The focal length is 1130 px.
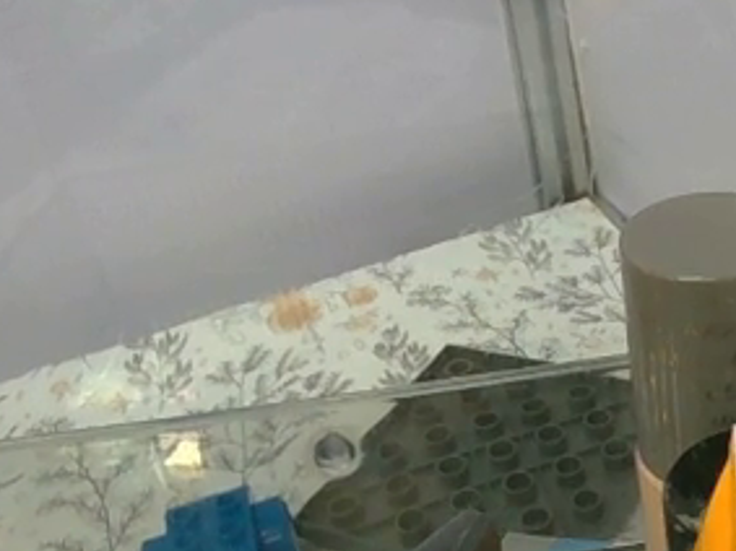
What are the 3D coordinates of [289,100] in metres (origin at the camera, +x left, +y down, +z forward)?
(0.039, -0.097, 0.675)

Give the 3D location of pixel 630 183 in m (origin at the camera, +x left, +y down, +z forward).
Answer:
(-0.153, -0.055, 0.651)

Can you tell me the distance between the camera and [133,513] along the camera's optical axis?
0.53m

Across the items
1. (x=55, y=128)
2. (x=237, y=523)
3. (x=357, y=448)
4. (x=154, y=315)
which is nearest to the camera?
(x=237, y=523)

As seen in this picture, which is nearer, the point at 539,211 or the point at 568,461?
the point at 568,461

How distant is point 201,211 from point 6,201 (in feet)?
0.32

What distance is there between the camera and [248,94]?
0.67 meters

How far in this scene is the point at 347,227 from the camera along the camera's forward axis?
71.8 centimetres

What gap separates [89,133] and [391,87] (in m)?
0.17

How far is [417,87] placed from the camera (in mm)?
690

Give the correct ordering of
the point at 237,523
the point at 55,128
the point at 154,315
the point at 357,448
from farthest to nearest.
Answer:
the point at 154,315
the point at 55,128
the point at 357,448
the point at 237,523

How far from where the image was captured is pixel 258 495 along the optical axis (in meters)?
0.52

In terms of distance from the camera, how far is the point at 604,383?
20.04 inches

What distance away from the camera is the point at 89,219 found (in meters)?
0.68

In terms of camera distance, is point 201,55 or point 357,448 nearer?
point 357,448

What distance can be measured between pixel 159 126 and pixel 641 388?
508mm

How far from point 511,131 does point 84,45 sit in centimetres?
24.3

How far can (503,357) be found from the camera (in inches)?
21.46

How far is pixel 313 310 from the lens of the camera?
64.2cm

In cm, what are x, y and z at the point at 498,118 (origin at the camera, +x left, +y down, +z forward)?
(-8.2, -9.7, 70.9)

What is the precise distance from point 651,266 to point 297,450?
1.225 feet

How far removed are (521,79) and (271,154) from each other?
0.506ft

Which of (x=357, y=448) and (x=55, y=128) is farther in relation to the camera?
(x=55, y=128)
